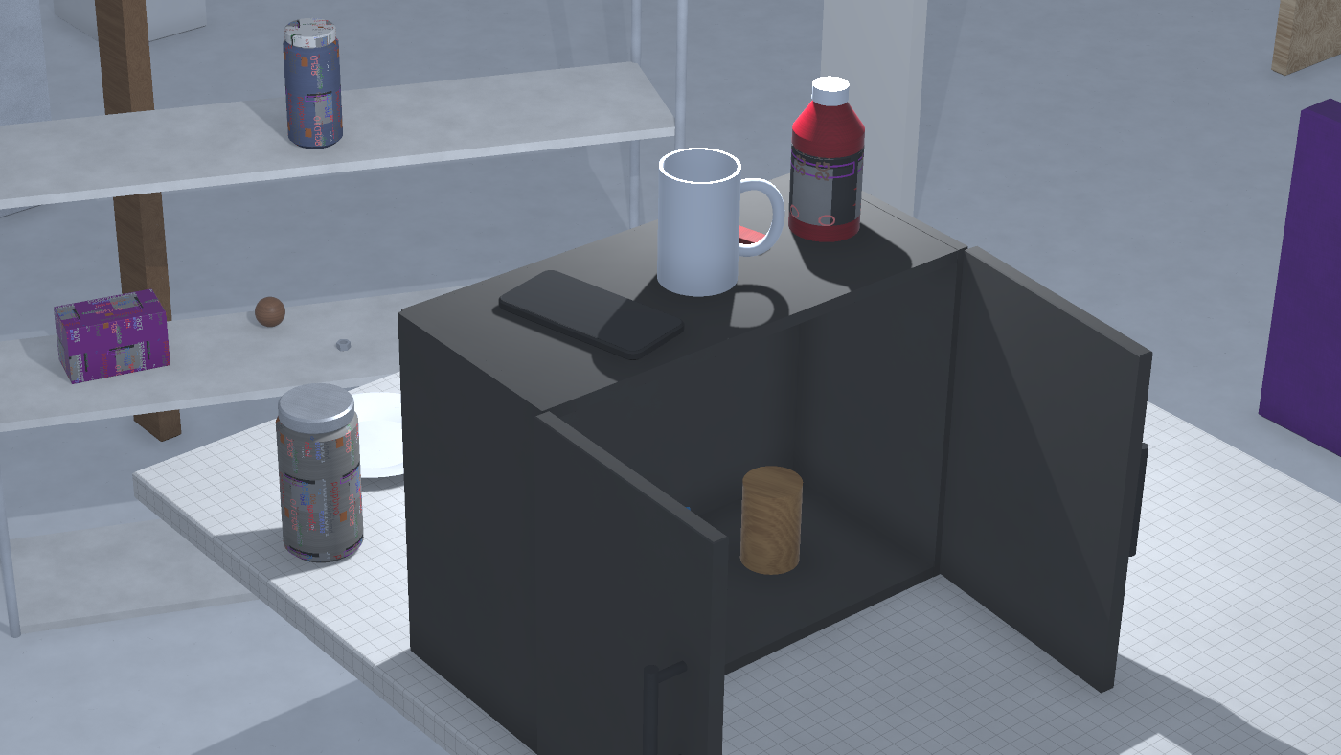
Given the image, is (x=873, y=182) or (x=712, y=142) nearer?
(x=873, y=182)

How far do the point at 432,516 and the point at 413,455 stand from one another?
0.053 m

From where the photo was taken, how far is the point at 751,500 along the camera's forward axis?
2441mm

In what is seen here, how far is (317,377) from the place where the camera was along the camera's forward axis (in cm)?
356.4

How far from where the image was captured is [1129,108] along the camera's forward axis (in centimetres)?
506.7

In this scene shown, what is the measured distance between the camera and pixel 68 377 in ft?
11.646

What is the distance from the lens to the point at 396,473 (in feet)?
8.520

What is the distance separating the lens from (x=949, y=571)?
2.477 m

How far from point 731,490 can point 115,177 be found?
113.0 cm

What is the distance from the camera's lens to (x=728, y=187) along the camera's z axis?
221.1 cm

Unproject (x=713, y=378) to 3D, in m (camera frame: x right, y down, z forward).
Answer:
(0.038, 0.001, 2.487)

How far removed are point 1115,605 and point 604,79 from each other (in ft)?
4.996

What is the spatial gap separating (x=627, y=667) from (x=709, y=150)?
0.435 meters

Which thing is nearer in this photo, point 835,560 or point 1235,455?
point 835,560

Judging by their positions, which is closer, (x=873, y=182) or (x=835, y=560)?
(x=835, y=560)

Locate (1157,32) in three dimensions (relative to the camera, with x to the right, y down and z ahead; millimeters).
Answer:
(932, -661, 5373)

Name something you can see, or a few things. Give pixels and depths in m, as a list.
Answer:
- cylinder [771, 519]: 2.441 m
- bottle [827, 166]: 2.300 m

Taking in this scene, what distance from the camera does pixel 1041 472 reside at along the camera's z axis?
232.5cm
